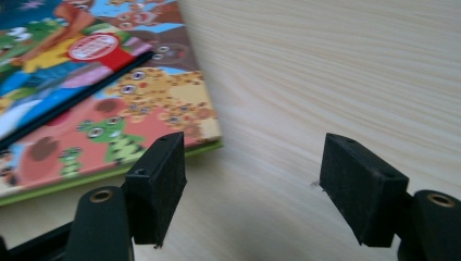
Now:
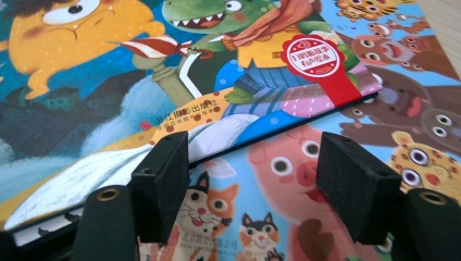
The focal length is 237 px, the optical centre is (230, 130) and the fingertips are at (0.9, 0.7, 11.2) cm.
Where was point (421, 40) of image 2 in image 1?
[165, 6]
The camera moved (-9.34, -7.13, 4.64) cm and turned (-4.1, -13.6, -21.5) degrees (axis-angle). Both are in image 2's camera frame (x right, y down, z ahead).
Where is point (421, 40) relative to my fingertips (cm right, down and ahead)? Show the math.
Same point in image 1: (165, 6)
Lens distortion: small
With the camera's turn undone = (165, 6) rotated by (4.1, 13.6, 21.5) degrees = (274, -20)
Parallax in x = 274 - 421 = -147 px
Pixels from centre = 274 - 230 = 44 px
Depth = (focal length * move right - pixels from centre * move ahead) / parallax = (237 * (-9.34) - 44 * 4.64) / (-147) = (-2213.58 - 204.16) / (-147) = -2417.74 / (-147) = 16.4 cm
Right of the camera ~ 13.4 cm
Down from the camera ~ -6.3 cm
From the fingertips = (right, down, depth) - fingertips = (13.4, -6.3, 16.4) - (0.9, 0.7, 11.2) = (12.5, -7.0, 5.2) cm
Would the fingertips close on that exact spot? no
